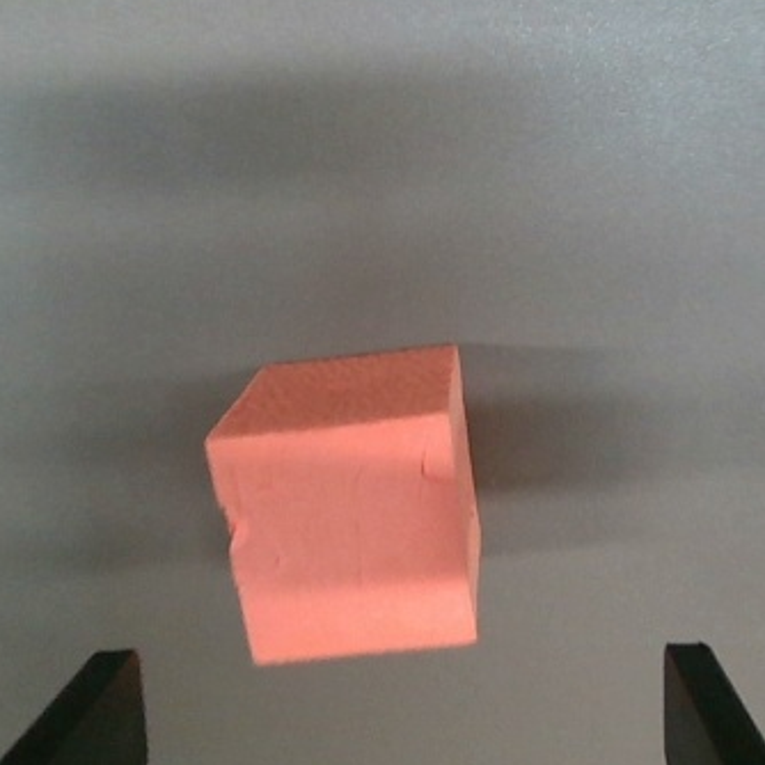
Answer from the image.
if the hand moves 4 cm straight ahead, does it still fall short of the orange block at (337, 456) Yes
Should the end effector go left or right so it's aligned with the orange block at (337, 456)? Looks like left.
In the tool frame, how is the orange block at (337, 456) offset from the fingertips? Go 1.9 cm left, 2.6 cm up and 5.3 cm forward.
